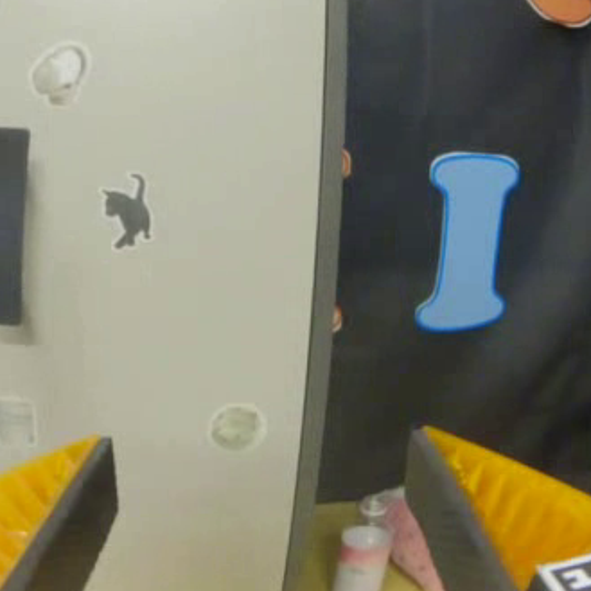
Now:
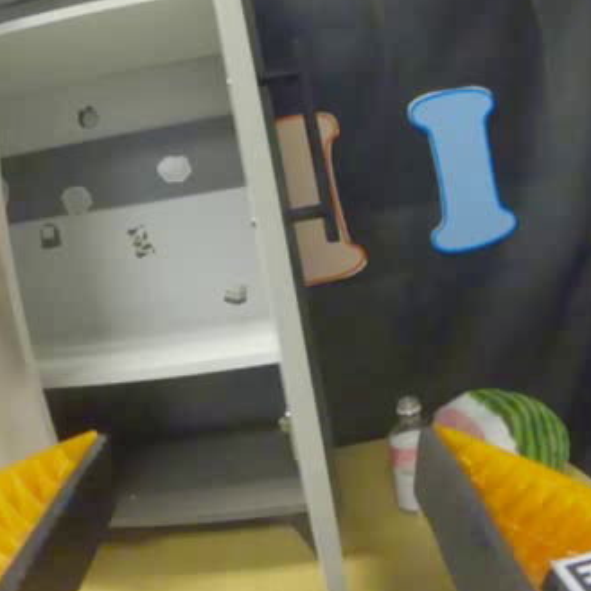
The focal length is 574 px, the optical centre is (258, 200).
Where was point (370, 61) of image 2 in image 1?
[405, 102]
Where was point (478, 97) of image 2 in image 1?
[505, 169]
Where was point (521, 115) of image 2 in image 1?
[540, 198]
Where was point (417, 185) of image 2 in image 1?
[417, 251]
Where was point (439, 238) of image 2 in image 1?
[423, 313]
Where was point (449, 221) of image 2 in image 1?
[439, 297]
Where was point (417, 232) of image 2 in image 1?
[404, 302]
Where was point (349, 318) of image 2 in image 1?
hidden
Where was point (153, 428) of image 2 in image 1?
hidden
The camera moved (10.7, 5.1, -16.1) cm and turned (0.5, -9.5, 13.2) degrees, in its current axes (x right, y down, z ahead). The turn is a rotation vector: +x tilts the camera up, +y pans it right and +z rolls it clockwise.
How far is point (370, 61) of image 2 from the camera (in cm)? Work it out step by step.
Same point in image 1: (405, 102)
Lens distortion: too large to triangulate
Depth by eye ≈ 92.5 cm
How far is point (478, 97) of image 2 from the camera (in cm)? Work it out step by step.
Same point in image 1: (505, 169)
Lens distortion: too large to triangulate
Depth by eye ≈ 91.1 cm
